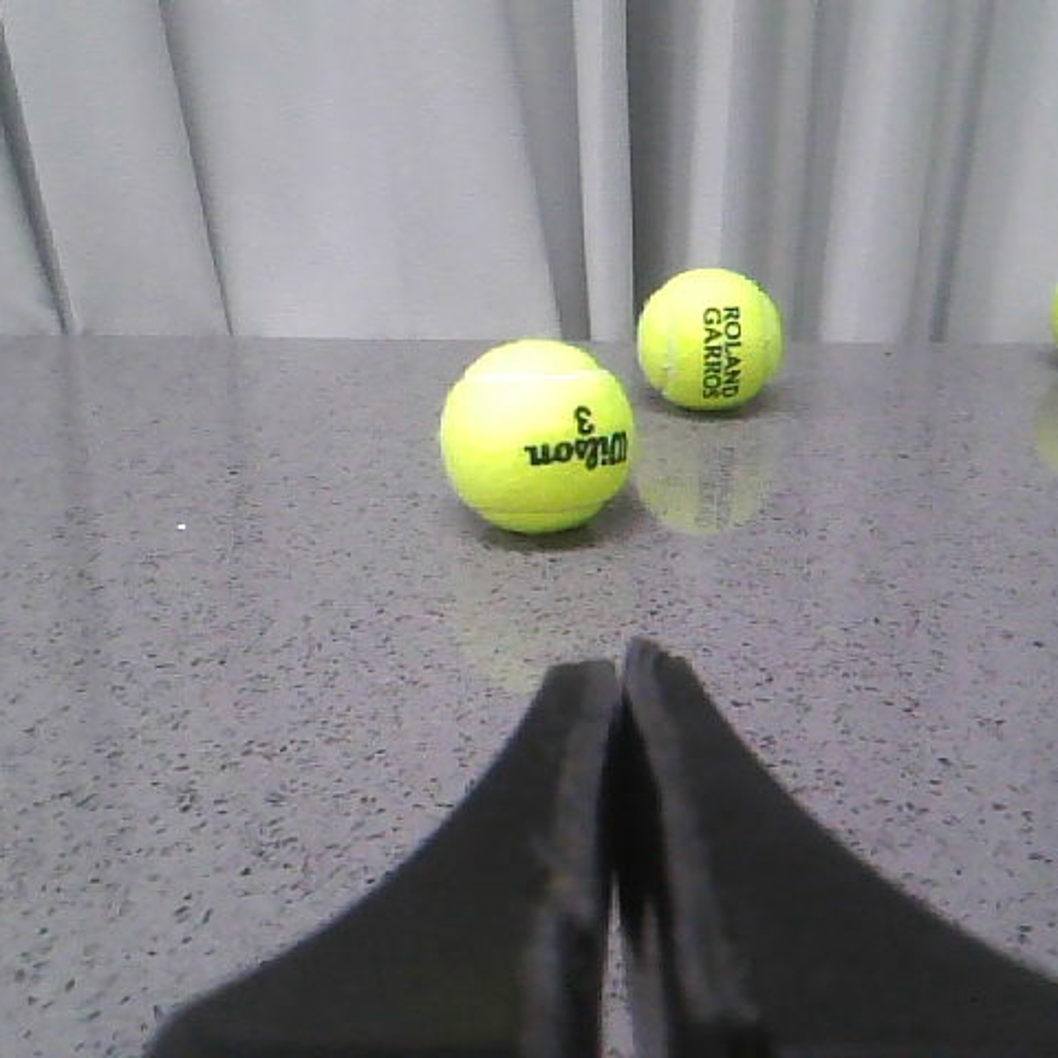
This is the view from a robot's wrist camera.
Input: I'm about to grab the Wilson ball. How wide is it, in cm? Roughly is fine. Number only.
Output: 6
